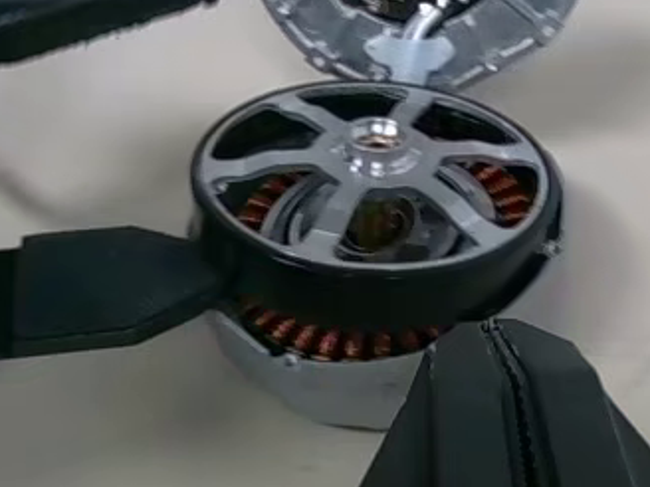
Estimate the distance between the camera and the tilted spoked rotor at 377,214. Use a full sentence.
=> The distance from the camera to the tilted spoked rotor at 377,214 is 169 millimeters.
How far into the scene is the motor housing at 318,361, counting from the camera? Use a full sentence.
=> The motor housing at 318,361 lies at roughly 163 millimeters from the camera.
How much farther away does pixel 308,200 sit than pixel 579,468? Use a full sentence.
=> Pixel 308,200 is more remote from the camera than pixel 579,468 by 109 millimeters.
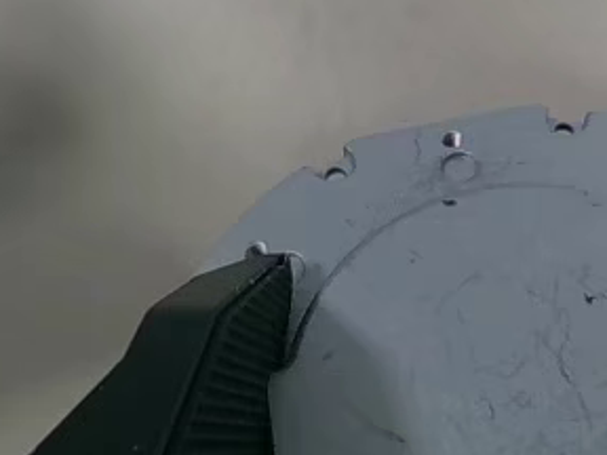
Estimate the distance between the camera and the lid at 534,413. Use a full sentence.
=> The distance from the camera to the lid at 534,413 is 83 millimeters.
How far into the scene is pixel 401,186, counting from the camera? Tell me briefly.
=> Pixel 401,186 lies at roughly 102 millimeters from the camera.
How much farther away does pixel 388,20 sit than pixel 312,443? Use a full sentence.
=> Pixel 388,20 is more remote from the camera than pixel 312,443 by 76 millimeters.
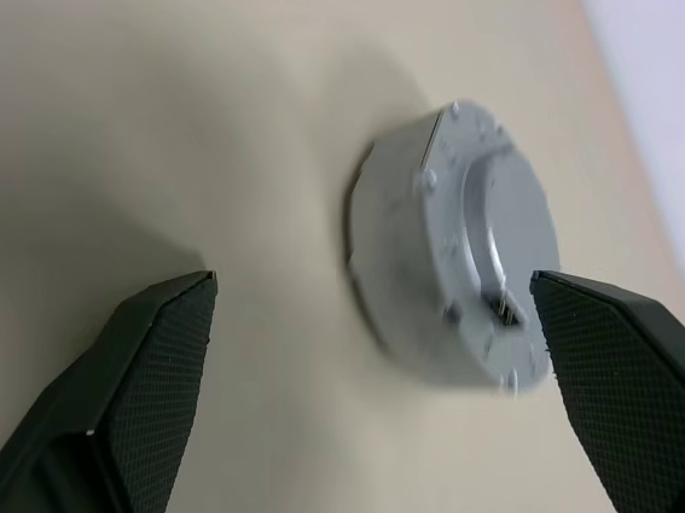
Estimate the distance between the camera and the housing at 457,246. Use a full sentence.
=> The distance from the camera to the housing at 457,246 is 118 millimeters.
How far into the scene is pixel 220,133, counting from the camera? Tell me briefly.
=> Pixel 220,133 lies at roughly 104 millimeters from the camera.
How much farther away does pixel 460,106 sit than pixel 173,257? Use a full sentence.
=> Pixel 460,106 is more remote from the camera than pixel 173,257 by 41 millimeters.
